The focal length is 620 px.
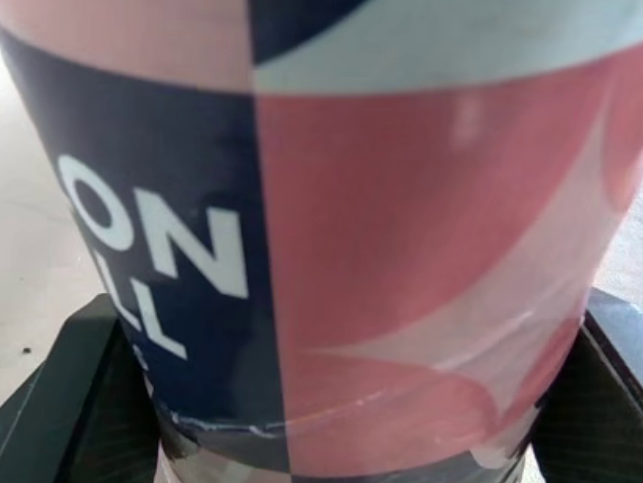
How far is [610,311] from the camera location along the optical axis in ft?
0.234

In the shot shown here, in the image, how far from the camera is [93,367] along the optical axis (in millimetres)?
65

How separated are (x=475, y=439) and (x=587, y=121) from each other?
0.034m

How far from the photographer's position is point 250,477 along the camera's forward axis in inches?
2.51

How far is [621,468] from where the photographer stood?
6.4 centimetres

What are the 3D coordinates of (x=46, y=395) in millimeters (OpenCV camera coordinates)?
(-28, 16, 62)

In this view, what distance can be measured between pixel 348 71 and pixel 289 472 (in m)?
0.041

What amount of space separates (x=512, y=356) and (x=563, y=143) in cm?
2.1

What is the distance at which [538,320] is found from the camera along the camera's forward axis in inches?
2.24

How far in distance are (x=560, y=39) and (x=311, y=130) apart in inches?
0.69

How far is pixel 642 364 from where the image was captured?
0.065 m

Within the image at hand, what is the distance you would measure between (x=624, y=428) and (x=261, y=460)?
0.037m

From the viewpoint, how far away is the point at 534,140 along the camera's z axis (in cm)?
4.6

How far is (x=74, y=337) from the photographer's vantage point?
0.069 m

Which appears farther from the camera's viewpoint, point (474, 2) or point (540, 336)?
point (540, 336)

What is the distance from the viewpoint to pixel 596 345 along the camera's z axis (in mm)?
68

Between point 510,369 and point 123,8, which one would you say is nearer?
point 123,8

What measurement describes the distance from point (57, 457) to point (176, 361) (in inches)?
0.58

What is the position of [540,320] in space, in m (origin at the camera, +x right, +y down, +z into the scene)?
(0.020, 0.007, 0.057)

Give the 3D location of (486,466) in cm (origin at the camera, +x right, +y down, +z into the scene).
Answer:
(1.8, 2.5, 6.8)
